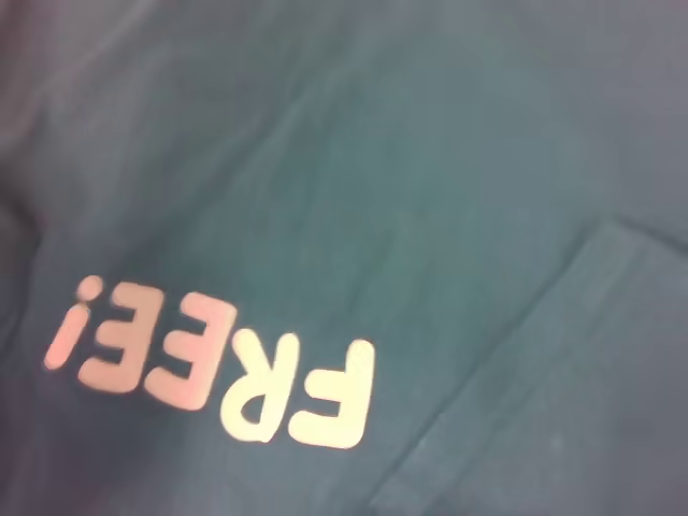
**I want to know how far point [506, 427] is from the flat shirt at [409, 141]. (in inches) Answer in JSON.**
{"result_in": 5.6}

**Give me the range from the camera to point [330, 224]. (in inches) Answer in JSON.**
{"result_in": 12.6}

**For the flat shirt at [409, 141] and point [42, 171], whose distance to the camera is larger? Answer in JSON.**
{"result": "point [42, 171]"}

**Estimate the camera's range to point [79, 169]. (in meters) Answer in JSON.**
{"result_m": 0.382}

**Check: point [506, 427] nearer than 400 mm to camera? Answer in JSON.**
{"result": true}

